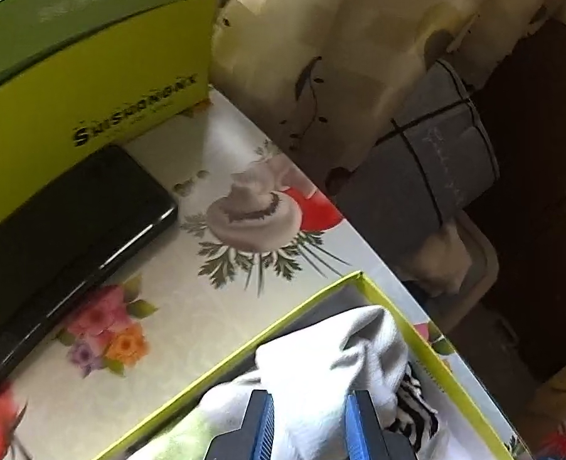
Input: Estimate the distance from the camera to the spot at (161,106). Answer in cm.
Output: 25.1 cm
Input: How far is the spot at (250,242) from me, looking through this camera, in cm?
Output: 22.7 cm
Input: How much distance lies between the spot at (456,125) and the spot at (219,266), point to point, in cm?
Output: 48.1 cm
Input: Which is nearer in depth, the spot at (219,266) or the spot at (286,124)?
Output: the spot at (219,266)
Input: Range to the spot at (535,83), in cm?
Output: 60.0 cm
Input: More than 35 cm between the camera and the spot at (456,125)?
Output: yep
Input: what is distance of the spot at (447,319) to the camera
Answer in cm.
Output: 60.2 cm
